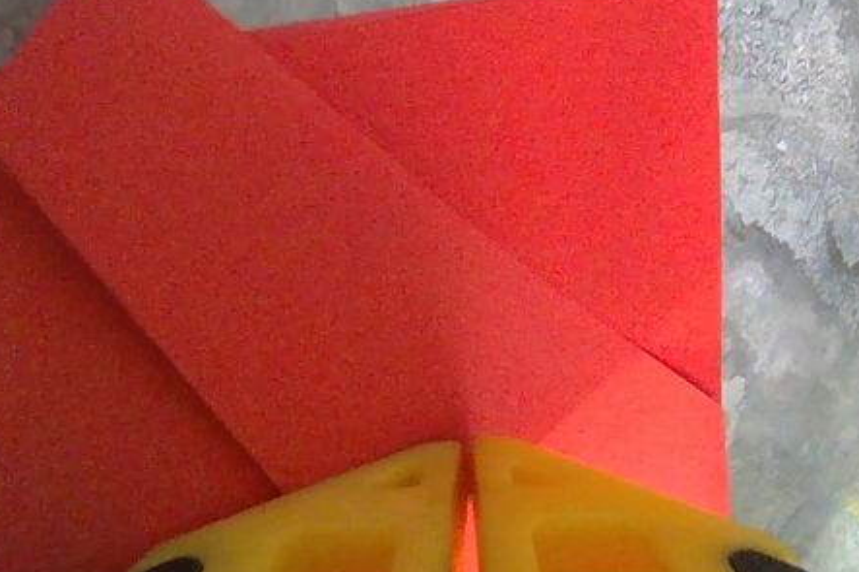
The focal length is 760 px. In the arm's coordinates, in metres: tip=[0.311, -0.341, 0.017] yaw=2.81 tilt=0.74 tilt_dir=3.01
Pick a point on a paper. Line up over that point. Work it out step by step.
Paper: at (505, 247)
Where the gripper would land: (455, 475)
Offset right in the picture: about 0.002 m
Offset up in the picture: about 0.030 m
Picture right, in the arm's axes = (cos(yaw), sin(yaw)) = (cos(2.81), sin(2.81)) = (-0.946, 0.326)
Picture up, in the arm's axes = (-sin(yaw), cos(yaw)) = (-0.326, -0.946)
Move = offset right * picture right + offset up * picture up = 0.002 * (-0.946, 0.326) + 0.030 * (-0.326, -0.946) = (-0.012, -0.028) m
Target = tip + move = (0.311, -0.341) + (-0.012, -0.028) = (0.299, -0.369) m
Distance to move = sqrt((-0.012)^2 + (-0.028)^2) = 0.030 m
Lined up before moving (within 0.02 m)? 0.030 >= 0.02, so no
